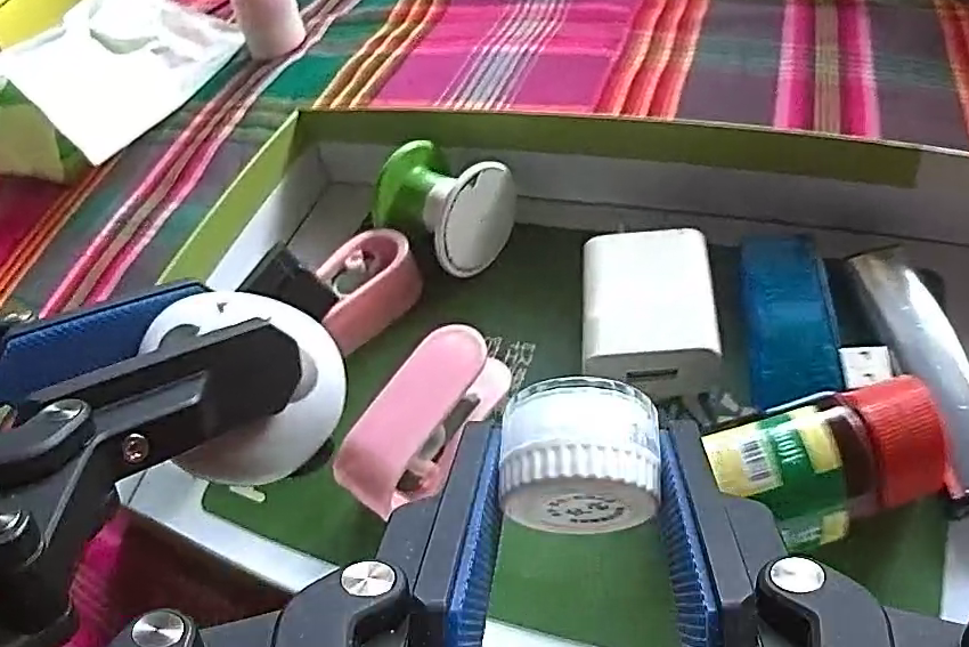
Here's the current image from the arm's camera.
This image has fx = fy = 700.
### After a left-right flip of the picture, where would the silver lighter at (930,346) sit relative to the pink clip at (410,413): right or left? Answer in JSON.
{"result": "left"}

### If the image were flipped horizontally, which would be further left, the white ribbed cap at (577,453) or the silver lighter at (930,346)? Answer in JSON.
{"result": "the silver lighter"}

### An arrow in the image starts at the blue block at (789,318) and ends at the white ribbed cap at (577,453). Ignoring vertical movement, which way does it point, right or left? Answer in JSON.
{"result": "left"}

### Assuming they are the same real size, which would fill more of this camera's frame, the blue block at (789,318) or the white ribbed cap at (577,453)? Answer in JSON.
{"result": "the white ribbed cap"}

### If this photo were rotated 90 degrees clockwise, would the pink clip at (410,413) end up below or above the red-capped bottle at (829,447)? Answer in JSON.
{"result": "above"}

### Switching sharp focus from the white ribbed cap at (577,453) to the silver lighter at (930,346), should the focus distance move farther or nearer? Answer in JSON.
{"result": "farther"}

